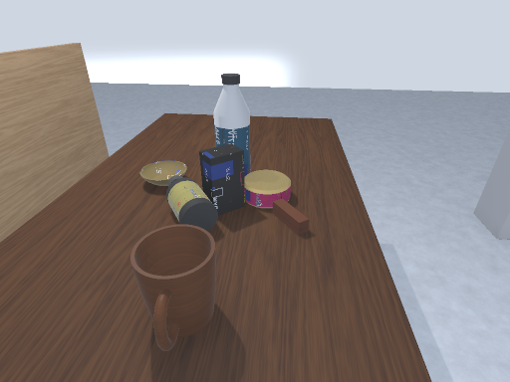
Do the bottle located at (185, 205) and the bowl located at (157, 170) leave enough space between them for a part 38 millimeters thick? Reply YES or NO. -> NO
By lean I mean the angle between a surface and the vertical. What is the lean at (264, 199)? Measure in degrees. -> 0
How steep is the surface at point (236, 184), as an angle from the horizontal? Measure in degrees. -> 90
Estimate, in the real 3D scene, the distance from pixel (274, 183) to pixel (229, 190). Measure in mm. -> 81
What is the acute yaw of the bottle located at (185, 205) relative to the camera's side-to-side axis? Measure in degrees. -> 62
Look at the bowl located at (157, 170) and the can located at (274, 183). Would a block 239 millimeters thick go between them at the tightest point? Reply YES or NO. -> NO
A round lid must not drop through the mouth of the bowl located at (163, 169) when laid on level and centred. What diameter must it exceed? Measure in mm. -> 83
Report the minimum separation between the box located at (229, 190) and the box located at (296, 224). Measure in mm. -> 50
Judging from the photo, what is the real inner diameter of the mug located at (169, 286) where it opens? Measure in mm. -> 71
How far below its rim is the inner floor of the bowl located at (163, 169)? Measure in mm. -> 20
